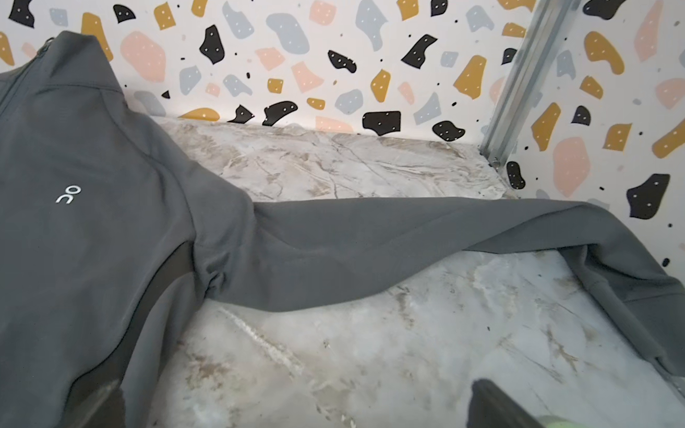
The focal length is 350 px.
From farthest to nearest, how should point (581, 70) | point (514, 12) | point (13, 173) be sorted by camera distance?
point (514, 12), point (581, 70), point (13, 173)

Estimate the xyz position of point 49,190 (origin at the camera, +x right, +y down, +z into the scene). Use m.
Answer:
(-0.242, -0.018, 0.260)

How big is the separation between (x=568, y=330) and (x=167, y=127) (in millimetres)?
438

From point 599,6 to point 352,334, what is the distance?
0.426m

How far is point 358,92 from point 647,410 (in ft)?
1.308

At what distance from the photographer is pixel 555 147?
17.93 inches

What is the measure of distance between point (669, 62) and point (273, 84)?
15.80 inches

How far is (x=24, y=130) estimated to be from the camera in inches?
10.60

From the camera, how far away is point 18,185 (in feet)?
0.838

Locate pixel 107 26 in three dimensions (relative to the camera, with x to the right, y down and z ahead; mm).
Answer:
(-296, -220, 398)

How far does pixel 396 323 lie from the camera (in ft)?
0.835

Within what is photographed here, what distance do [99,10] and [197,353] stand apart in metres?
0.417

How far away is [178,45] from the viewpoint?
1.385 ft

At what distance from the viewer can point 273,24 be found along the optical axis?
424 millimetres

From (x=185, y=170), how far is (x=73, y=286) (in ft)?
0.412

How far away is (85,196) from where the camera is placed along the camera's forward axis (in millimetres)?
267

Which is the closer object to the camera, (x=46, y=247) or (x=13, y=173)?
(x=46, y=247)

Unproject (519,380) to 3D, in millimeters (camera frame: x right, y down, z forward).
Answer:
(109, 97, 240)

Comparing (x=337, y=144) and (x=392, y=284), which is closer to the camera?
(x=392, y=284)

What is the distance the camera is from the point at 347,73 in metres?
0.470

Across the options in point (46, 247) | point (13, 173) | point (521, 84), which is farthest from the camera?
point (521, 84)

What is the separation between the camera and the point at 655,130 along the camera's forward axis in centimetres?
35.0

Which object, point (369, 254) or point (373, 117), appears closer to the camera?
point (369, 254)
